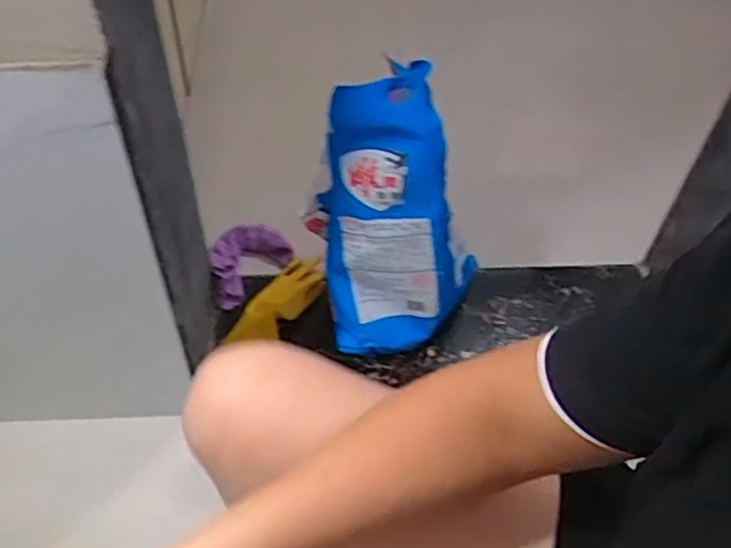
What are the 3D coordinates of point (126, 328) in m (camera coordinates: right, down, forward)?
(-0.328, 0.074, 0.891)

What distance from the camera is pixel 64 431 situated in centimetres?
104.1

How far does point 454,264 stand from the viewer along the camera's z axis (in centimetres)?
109.9

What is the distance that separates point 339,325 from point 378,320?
0.068 meters

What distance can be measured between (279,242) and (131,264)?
1.835ft

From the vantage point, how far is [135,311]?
0.863m

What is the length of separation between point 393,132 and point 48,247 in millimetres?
451

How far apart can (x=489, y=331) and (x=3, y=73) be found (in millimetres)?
874

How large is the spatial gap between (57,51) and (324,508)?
460 millimetres

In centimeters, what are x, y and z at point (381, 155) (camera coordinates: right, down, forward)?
(2.2, -16.2, 89.9)

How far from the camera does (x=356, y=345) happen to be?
1122 millimetres

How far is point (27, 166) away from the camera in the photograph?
2.208 feet

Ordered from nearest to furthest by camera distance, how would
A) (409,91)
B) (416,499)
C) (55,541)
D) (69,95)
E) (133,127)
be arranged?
(416,499) → (69,95) → (133,127) → (409,91) → (55,541)

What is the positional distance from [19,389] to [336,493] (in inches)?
31.14

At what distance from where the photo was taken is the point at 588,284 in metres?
1.313

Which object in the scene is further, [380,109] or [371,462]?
[380,109]

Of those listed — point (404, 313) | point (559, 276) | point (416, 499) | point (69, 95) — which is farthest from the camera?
point (559, 276)

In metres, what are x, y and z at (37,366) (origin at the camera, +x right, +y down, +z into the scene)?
(-0.487, 0.138, 0.960)

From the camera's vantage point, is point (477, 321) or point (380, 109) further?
point (477, 321)

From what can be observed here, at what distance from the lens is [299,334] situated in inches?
44.11

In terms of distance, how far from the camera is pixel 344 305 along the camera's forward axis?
110.2 centimetres

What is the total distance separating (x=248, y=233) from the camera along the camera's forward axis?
1336 mm

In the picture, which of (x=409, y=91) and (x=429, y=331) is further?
(x=429, y=331)
